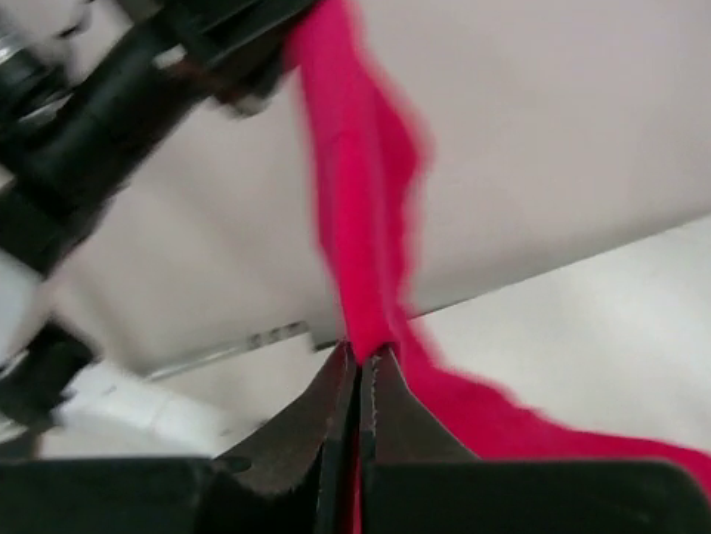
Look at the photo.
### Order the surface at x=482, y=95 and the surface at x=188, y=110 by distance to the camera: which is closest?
surface at x=188, y=110

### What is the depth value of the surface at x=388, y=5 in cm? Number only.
66.9

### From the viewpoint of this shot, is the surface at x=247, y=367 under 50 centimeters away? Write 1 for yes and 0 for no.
0

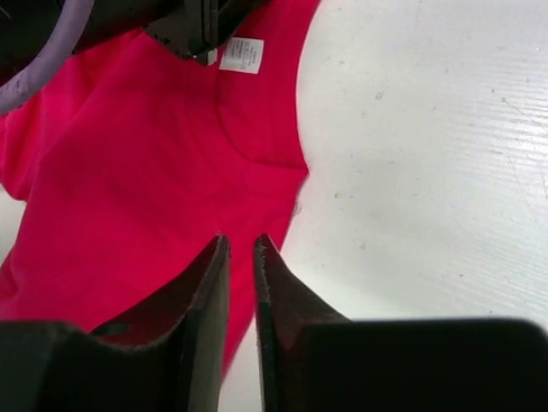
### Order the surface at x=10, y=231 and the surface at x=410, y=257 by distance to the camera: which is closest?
surface at x=410, y=257

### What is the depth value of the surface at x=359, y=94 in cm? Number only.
26.7

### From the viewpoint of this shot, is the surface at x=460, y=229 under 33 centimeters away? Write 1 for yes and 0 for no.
1

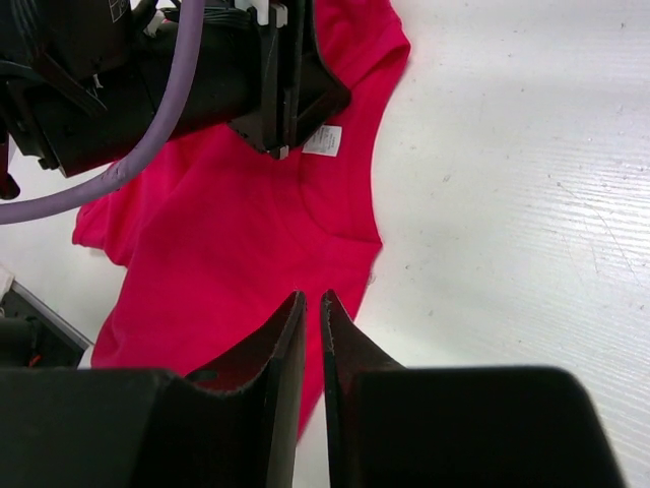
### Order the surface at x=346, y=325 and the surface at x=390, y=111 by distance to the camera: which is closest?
surface at x=346, y=325

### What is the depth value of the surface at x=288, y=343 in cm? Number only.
10.1

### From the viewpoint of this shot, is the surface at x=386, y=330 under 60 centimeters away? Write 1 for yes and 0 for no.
1

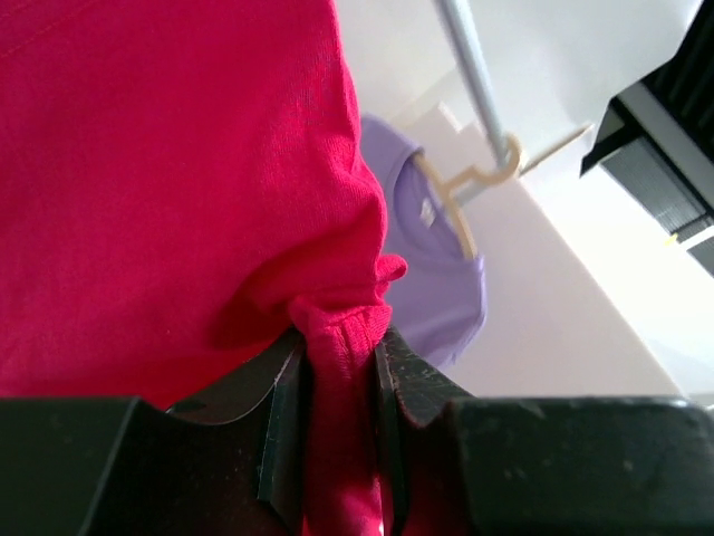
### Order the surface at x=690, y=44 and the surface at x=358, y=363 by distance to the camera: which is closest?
surface at x=358, y=363

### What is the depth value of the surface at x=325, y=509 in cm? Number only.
10.7

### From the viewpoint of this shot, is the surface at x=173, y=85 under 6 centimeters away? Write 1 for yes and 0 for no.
0

